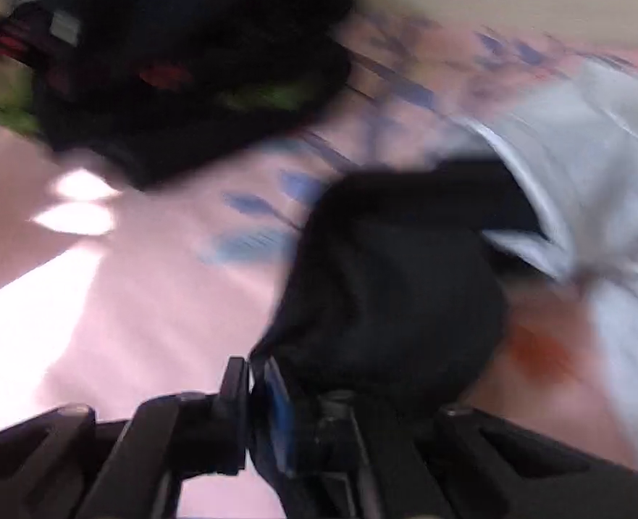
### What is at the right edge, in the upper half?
A crumpled whitish-grey cloth or plastic

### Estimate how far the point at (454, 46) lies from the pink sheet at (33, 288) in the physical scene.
39 cm

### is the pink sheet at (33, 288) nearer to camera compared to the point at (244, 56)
Yes

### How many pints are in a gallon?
Eight pints

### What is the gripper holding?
The gripper is holding a piece of black fabric.

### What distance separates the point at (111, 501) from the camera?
6 cm

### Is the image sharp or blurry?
Blurry, with motion blur

